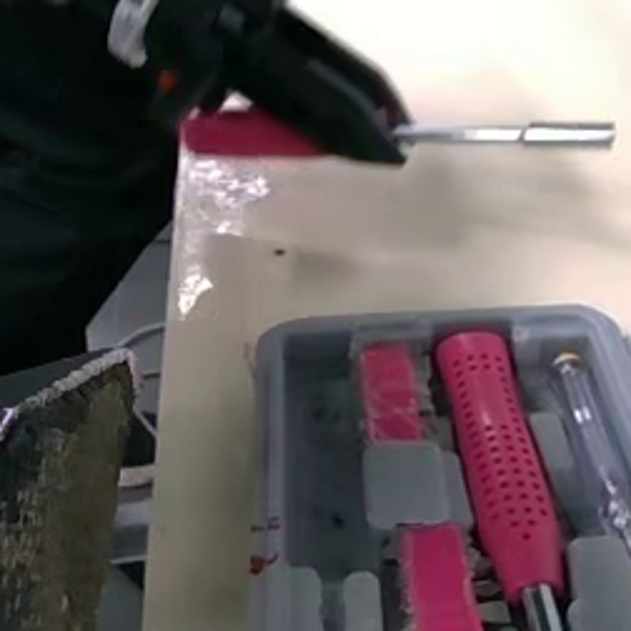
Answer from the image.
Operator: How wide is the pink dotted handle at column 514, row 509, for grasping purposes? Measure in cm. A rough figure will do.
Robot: 2
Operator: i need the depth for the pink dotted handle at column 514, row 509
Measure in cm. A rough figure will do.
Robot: 26
